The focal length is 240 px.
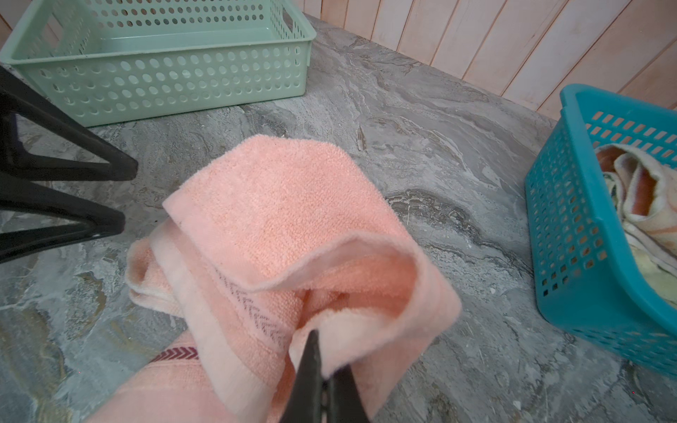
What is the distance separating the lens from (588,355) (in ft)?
0.701

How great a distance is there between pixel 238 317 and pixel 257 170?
3.21 inches

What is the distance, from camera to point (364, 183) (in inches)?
5.68

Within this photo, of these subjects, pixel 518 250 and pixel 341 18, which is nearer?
pixel 518 250

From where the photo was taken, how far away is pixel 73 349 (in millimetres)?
181

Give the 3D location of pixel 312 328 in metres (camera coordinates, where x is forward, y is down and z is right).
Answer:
(0.094, 0.045, -0.004)

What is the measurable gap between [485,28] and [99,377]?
25.64 inches

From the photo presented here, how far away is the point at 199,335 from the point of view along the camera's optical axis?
135 mm

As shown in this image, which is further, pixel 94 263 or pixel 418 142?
pixel 418 142

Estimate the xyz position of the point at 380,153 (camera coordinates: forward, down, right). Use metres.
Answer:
(0.330, -0.070, 0.081)

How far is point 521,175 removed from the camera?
1.096ft

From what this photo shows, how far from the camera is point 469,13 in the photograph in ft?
1.352

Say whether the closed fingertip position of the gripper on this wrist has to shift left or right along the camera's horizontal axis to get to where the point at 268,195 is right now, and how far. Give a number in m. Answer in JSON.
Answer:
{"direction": "left", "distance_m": 0.031}

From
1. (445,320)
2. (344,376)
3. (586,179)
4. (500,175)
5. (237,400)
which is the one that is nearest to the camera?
(344,376)

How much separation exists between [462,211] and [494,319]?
0.115 meters

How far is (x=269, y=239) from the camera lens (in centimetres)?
12.9

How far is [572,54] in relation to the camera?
37.3 centimetres

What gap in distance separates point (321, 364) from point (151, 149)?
328 mm

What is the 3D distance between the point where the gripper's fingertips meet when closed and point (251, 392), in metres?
0.055

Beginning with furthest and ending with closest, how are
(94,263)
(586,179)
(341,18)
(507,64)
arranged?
(341,18)
(507,64)
(94,263)
(586,179)

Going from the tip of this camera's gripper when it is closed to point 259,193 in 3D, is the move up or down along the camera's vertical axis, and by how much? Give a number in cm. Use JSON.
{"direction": "up", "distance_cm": 5.8}

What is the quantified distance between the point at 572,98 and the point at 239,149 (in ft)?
1.104

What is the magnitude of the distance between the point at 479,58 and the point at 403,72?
0.135m

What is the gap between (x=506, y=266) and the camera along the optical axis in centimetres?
25.4

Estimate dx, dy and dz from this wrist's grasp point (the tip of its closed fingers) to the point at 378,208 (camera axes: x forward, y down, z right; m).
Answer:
(0.042, -0.050, 0.033)

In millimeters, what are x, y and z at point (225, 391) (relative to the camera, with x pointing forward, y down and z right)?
(118, 86, -48)
